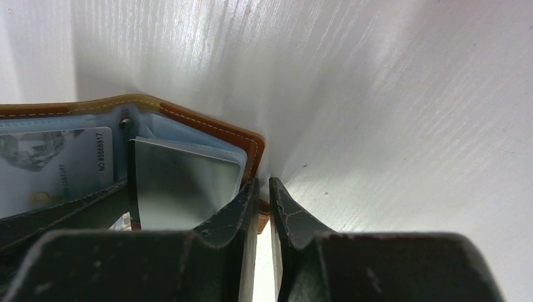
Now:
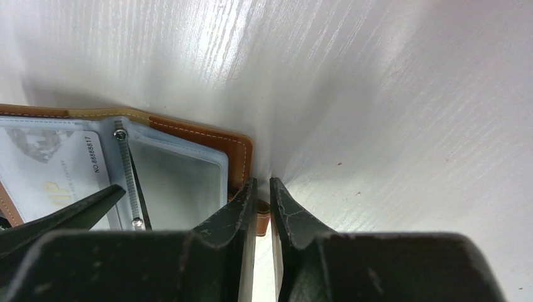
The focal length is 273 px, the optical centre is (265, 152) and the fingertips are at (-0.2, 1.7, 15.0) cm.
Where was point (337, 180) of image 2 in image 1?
[334, 178]
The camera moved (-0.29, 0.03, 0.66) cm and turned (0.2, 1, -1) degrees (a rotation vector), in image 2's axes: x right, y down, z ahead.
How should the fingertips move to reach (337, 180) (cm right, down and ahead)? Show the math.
Same point in image 1: (334, 178)
Lens distortion: small
With the camera's turn undone = (334, 178) rotated by (-0.2, -1, 1) degrees = (329, 180)
Shift in x = 329 - 337 = -8 px, too small to triangulate
Estimated depth ≈ 13.9 cm
Right of the camera = (x - centre x) × depth / focal length = (337 - 265) × 13.9 / 273 = 3.7 cm
Down from the camera = (y - centre y) × depth / focal length = (180 - 152) × 13.9 / 273 = 1.4 cm
Offset = (right, down, depth) - fingertips = (3.7, 1.4, 13.9) - (-0.2, 1.7, 15.0) = (3.9, -0.3, -1.1) cm
Between the fingers? maybe
